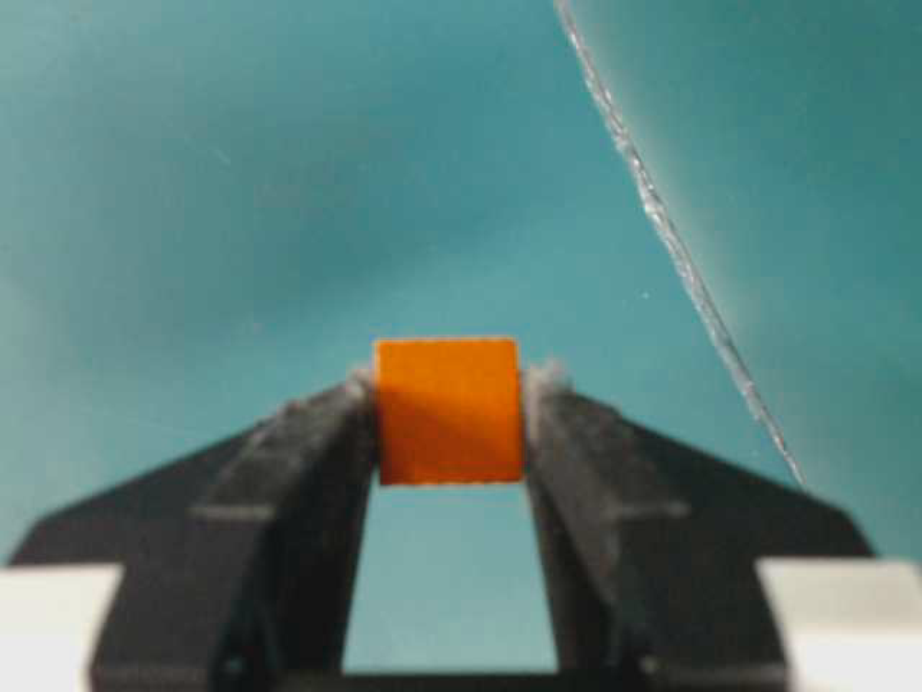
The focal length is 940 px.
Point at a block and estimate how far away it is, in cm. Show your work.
Location: (448, 410)
Endpoints: (447, 338), (450, 482)
Span in pixels = √((450 − 447)² + (482 − 338)²) = 144 px
True span ≈ 2.3 cm
Depth = focal length × true span / span in pixels = 940 × 2.3 / 144 = 15.0 cm
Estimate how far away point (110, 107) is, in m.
0.29
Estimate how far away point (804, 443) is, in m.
0.30
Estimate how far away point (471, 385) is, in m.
0.15
